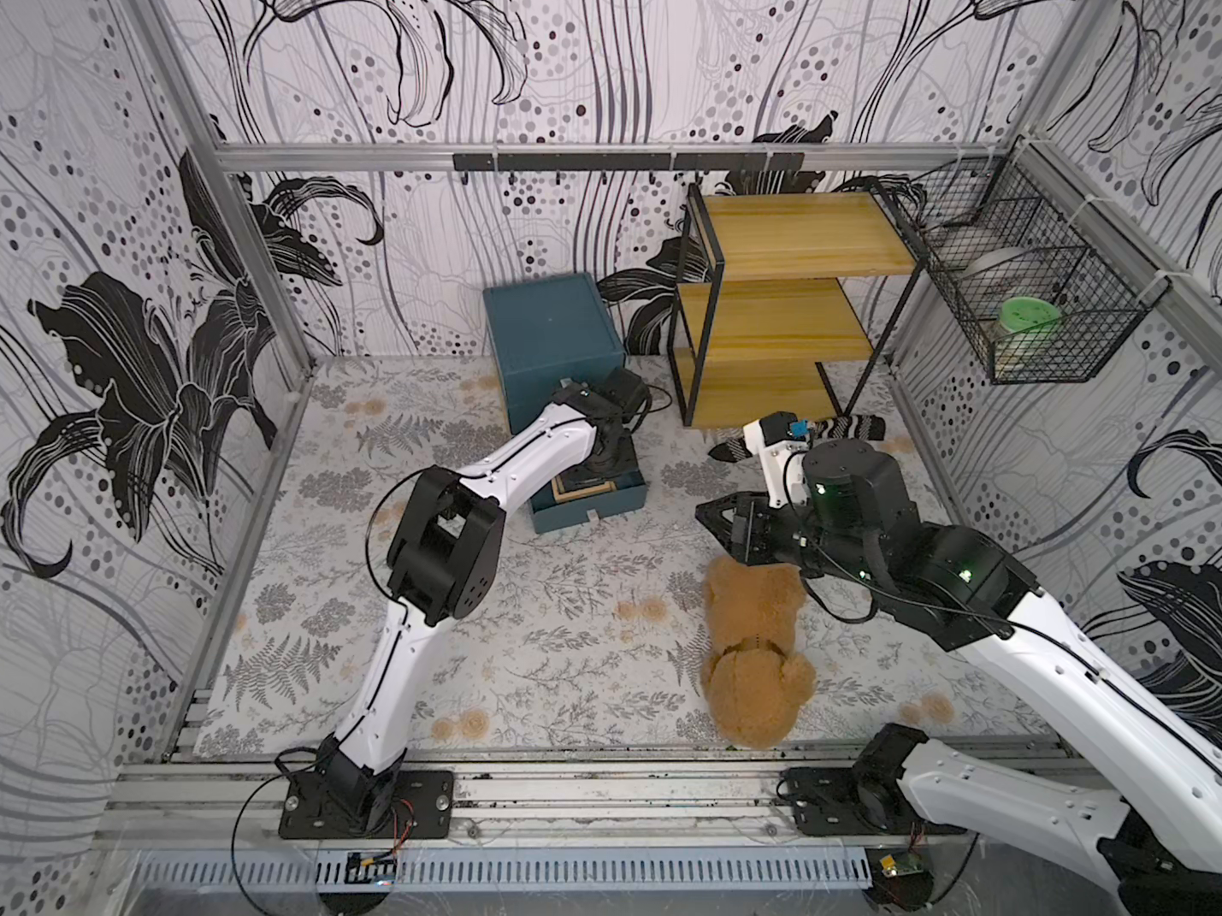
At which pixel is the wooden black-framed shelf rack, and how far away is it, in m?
(750, 334), 1.016 m
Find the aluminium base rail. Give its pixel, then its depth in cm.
(156, 800), 77.2 cm
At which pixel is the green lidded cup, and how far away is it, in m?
(1019, 314), 0.809 m
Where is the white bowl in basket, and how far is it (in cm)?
(1013, 272), 80.5 cm
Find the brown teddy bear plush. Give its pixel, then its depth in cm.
(756, 679), 75.6 cm
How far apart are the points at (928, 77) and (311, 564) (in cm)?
114.2
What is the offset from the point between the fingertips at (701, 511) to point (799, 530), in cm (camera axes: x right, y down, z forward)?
6.3, -0.1, -12.3
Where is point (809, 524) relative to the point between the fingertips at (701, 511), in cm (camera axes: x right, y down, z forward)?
7.0, -0.7, -12.7
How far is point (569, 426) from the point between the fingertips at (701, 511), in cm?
17.2
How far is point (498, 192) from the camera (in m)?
1.010
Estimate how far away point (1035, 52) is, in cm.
85.3
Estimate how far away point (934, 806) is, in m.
0.614
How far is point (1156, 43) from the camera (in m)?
0.728
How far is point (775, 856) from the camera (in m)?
0.720
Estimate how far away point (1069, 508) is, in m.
0.853
